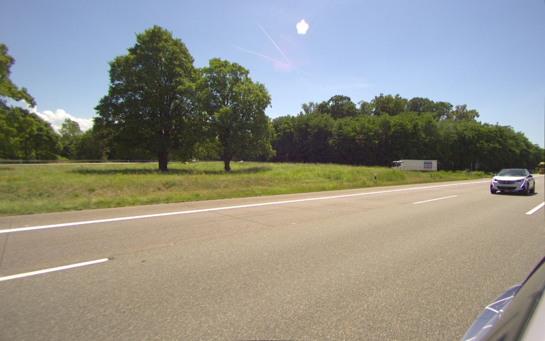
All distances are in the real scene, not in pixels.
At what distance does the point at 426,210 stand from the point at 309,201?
4.51 meters

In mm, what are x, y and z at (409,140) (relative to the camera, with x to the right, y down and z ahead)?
(38697, -7083, 77338)

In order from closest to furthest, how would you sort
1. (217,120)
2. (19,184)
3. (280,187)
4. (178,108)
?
(19,184) → (280,187) → (217,120) → (178,108)

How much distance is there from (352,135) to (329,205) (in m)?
70.2

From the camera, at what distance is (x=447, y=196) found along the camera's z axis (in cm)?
1475

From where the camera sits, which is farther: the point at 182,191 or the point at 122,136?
the point at 122,136

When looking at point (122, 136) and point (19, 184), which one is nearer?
point (19, 184)

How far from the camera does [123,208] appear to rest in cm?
1026

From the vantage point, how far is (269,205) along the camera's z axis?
11.2 meters

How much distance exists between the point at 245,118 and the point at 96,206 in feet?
87.4

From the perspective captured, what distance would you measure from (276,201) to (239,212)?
3799 millimetres

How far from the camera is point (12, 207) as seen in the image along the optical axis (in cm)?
911

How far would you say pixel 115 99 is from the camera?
33.7 m

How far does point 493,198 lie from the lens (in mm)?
13778

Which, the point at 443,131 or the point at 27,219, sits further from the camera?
the point at 443,131

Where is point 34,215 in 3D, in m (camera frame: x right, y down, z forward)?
(-7.22, 1.43, 8.68)

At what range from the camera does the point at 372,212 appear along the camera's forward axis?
947cm

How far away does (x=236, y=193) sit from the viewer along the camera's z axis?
14527mm

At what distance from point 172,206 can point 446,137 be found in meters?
86.5

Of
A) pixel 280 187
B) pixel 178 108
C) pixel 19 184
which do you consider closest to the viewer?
pixel 19 184

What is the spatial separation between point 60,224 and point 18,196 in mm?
6104

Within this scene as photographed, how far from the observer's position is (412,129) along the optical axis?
75361 mm

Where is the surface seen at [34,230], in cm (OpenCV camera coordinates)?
(-554, 143, 666)
